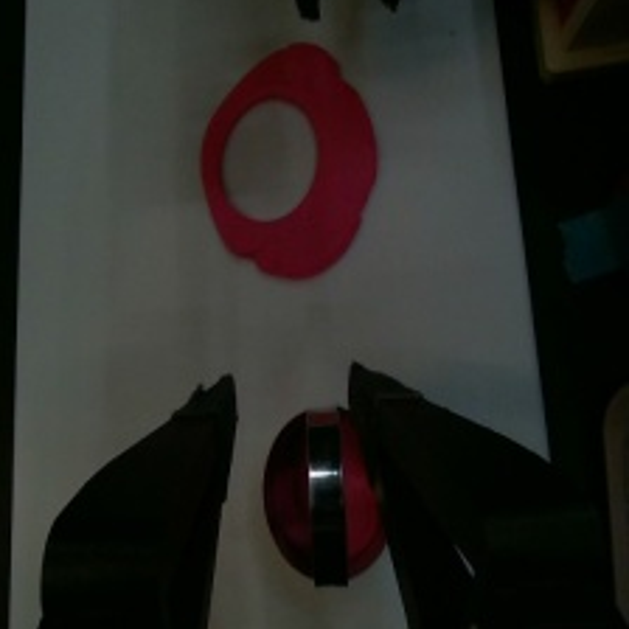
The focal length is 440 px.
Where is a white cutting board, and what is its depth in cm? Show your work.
Position in the image: (130, 296)
Opposite edges: (21, 328), (529, 328)
Size in the image = 529 − 21 = 508 px
True size ≈ 27.0 cm
Distance from the camera = focal length × true size / size in the image = 440 × 27.0 / 508 = 23.4 cm
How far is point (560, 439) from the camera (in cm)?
20.8
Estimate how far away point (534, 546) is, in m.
0.070
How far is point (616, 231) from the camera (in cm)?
21.6
